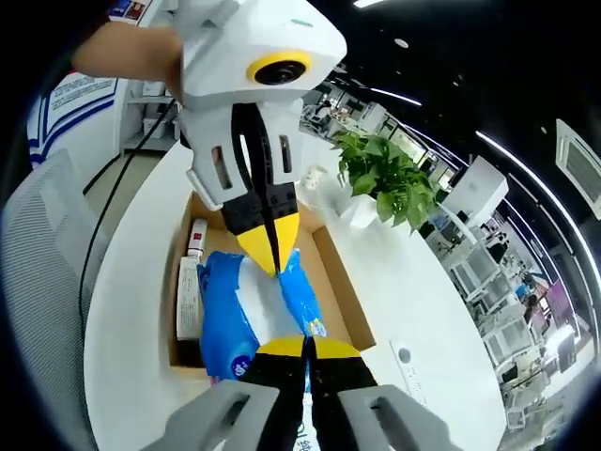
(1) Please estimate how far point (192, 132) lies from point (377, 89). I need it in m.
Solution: 6.509
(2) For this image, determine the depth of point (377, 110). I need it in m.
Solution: 4.918
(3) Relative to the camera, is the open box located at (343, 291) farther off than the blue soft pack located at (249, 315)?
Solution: yes
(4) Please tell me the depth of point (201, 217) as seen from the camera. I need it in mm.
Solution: 342
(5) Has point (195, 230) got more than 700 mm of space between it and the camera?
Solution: no
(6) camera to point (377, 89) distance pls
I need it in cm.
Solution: 432.9
